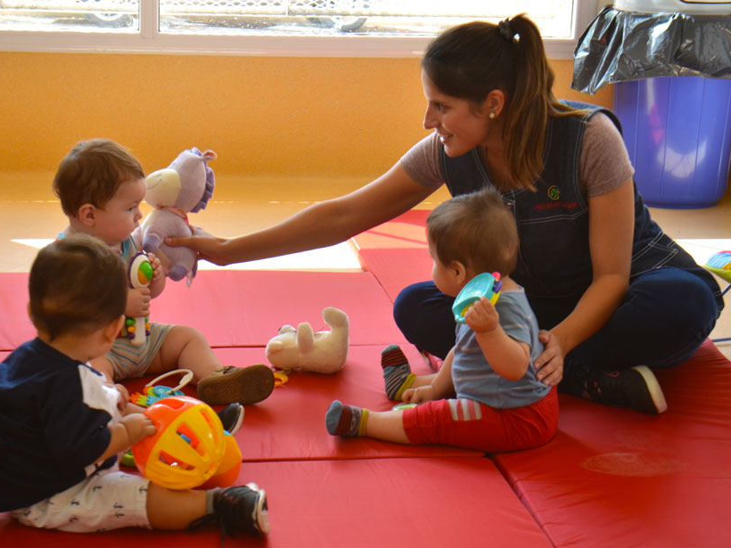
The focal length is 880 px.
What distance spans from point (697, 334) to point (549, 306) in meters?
0.34

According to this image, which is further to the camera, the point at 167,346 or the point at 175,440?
the point at 167,346

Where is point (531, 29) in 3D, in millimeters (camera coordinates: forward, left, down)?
(1852, -350, -514)

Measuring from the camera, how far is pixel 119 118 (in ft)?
13.9

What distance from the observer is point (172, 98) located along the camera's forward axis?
4268 mm

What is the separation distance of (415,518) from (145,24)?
326cm

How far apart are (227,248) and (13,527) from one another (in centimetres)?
90

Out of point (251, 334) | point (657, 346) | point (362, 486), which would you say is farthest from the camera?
point (251, 334)

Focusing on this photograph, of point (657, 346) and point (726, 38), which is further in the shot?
point (726, 38)

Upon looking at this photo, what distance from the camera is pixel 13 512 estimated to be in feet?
5.06

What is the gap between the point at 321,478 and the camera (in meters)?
1.72

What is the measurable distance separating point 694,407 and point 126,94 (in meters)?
3.12

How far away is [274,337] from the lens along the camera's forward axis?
2.38m

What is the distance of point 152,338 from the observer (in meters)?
2.12

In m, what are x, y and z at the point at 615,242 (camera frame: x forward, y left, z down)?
(1.96, -0.56, -0.07)

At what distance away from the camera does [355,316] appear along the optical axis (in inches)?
102

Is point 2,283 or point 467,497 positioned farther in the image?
point 2,283

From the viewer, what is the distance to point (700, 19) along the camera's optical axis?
3718mm

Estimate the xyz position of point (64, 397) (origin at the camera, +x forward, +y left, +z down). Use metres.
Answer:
(1.43, 0.49, 0.20)

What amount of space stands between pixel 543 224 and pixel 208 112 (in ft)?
8.74

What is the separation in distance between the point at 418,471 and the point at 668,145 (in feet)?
8.88

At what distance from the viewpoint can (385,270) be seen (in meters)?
3.00

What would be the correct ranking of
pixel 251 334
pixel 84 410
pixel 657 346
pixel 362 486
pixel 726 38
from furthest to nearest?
1. pixel 726 38
2. pixel 251 334
3. pixel 657 346
4. pixel 362 486
5. pixel 84 410
